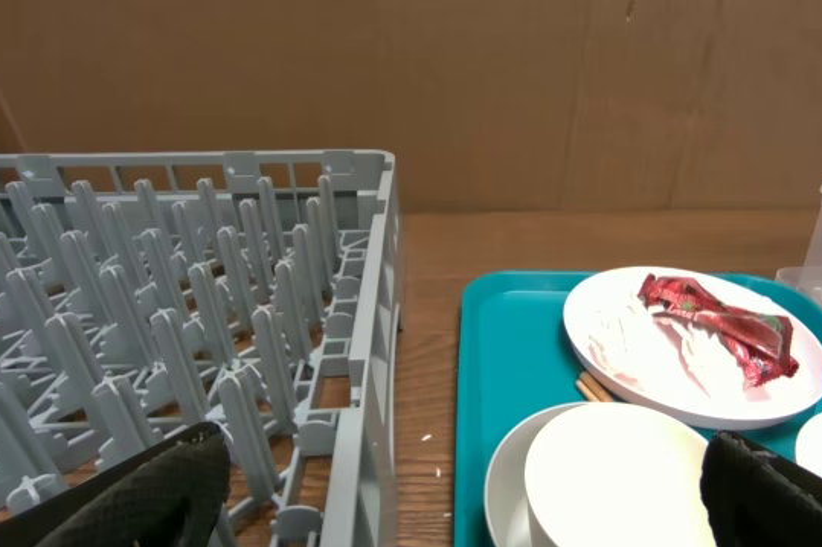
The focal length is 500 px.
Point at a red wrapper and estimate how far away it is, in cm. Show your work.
Pixel: (757, 334)
Endpoints: (675, 277), (793, 374)
Size in the image = sqrt((793 - 675)^2 + (374 - 277)^2) = 153 px
Actual size ≈ 11.2 cm
Distance from the camera = focal length * actual size / size in the image = 500 * 11.2 / 153 = 36.6 cm
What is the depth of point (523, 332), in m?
0.40
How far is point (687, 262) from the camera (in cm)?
51.6
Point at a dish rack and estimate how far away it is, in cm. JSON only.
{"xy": [128, 340], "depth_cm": 32.3}
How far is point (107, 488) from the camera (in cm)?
6.6
